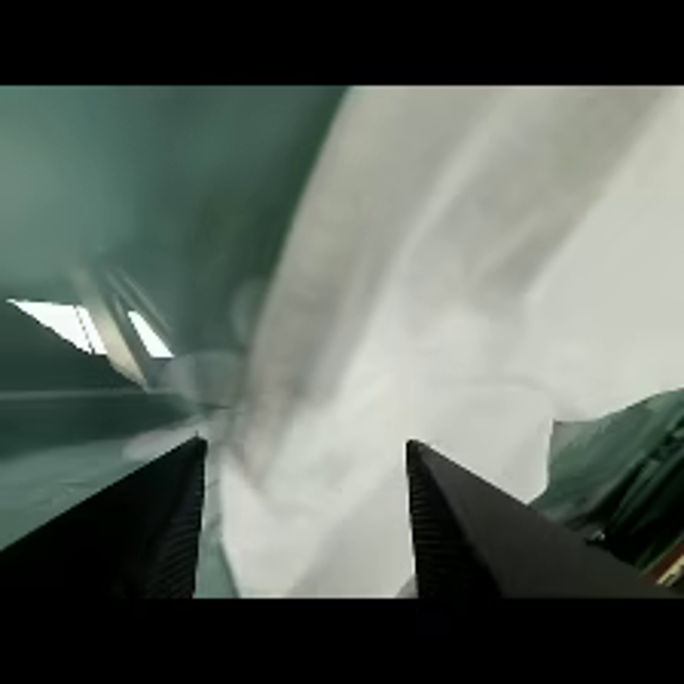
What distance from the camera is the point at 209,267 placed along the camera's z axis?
0.151m

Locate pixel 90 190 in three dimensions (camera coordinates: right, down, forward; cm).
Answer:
(-3.8, -2.7, 12.3)

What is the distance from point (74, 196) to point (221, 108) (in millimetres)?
30

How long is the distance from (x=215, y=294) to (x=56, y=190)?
4.5cm

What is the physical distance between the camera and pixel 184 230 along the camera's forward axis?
0.142m

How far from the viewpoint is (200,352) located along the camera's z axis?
0.545 feet

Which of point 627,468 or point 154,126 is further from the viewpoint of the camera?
point 627,468

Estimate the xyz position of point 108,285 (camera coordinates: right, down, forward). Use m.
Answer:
(-0.040, -0.013, 0.139)

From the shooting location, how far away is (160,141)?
4.96 inches

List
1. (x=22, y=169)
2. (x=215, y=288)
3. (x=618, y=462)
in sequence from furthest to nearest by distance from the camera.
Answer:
(x=618, y=462) > (x=215, y=288) > (x=22, y=169)

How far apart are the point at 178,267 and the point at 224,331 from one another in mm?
24

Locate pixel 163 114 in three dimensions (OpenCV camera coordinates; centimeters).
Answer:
(-2.6, -4.0, 12.3)

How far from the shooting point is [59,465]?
161mm

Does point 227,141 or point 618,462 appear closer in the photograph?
point 227,141

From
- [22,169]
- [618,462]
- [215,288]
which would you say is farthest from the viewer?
[618,462]

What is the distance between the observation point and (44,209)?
0.120 meters

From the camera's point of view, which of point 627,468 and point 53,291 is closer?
point 53,291

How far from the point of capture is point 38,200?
119mm

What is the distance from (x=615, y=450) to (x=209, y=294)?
456 mm

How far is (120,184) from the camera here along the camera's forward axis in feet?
0.415

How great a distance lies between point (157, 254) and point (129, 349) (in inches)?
0.90

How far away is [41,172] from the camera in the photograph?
11.6 centimetres
